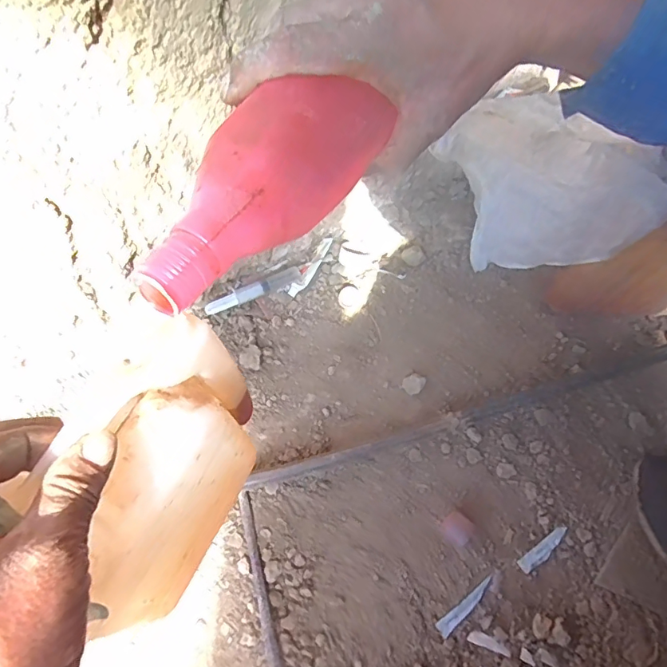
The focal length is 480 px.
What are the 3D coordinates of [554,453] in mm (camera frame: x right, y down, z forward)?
(280, 152, 611)

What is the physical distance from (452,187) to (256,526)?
1.939ft

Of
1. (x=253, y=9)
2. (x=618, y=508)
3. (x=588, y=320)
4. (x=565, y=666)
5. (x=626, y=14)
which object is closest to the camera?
(x=626, y=14)

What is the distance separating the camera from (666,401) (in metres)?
0.63

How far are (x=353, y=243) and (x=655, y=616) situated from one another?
58.5cm

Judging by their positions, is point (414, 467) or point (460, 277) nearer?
point (414, 467)

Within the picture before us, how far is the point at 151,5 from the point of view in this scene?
0.34 metres

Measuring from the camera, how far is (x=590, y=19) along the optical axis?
0.24 metres

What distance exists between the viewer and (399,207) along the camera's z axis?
763 millimetres

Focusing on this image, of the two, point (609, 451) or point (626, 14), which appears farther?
point (609, 451)

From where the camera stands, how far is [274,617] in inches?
20.68

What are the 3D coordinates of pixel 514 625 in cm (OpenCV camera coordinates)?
(20.3, 32.8, 54.0)

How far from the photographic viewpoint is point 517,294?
70.5cm

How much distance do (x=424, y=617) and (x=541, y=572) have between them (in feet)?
0.49

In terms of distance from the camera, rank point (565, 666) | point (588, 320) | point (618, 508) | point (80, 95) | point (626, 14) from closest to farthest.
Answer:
1. point (626, 14)
2. point (80, 95)
3. point (565, 666)
4. point (618, 508)
5. point (588, 320)

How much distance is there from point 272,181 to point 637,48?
0.19 meters

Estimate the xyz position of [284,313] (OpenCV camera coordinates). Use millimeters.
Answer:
(-68, -27, 664)

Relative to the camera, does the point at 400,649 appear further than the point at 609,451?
No

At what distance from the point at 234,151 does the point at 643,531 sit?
612mm

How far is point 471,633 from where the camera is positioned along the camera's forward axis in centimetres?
53.8

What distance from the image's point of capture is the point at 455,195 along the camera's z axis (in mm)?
787

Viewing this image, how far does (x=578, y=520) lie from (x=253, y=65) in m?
0.60

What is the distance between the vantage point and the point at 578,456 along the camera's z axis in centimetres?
61.0
